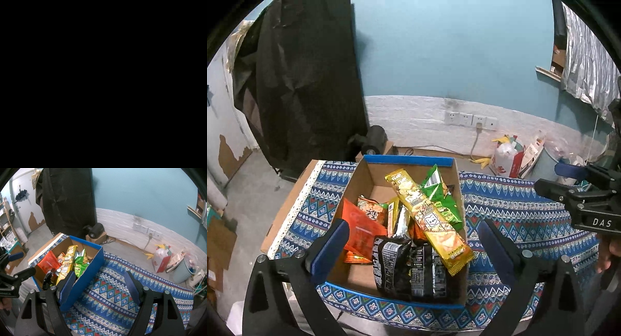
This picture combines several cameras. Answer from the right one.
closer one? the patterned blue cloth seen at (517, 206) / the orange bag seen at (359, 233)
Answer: The orange bag
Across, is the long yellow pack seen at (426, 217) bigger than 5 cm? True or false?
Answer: False
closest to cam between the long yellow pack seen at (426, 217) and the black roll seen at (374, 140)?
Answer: The long yellow pack
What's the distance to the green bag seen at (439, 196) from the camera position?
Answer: About 28.5 cm
